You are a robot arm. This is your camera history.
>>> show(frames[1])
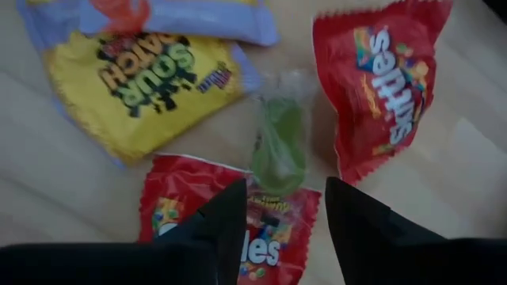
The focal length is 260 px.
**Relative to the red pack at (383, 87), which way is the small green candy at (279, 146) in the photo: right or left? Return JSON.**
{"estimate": "left"}

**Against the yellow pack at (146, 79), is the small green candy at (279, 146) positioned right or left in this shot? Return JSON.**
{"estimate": "right"}

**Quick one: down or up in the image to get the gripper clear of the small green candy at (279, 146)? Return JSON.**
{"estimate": "down"}

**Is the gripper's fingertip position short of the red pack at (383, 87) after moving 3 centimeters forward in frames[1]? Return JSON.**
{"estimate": false}

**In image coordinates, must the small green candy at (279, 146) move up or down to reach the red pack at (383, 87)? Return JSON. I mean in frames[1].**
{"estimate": "up"}

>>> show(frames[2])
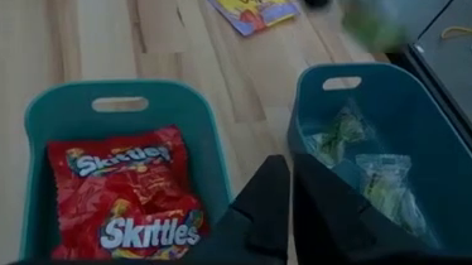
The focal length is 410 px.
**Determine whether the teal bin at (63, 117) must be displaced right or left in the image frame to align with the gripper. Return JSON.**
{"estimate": "right"}

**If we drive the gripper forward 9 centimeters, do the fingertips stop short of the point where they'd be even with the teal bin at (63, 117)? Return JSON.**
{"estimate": true}

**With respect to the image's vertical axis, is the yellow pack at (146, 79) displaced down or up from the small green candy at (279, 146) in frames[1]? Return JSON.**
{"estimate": "up"}

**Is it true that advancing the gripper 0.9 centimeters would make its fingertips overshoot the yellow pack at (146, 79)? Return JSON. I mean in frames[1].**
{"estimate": false}

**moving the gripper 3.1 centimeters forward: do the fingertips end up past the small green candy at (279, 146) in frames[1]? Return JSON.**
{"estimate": true}

